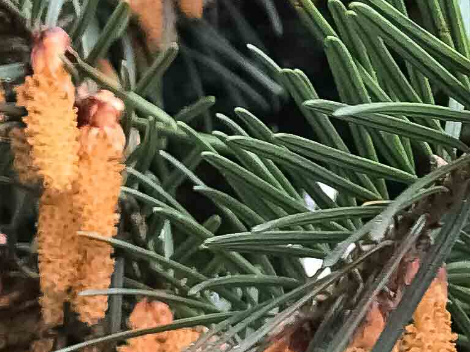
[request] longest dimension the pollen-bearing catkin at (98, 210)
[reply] Around 0.022 m.
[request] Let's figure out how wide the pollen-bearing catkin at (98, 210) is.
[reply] Around 0.004 m.
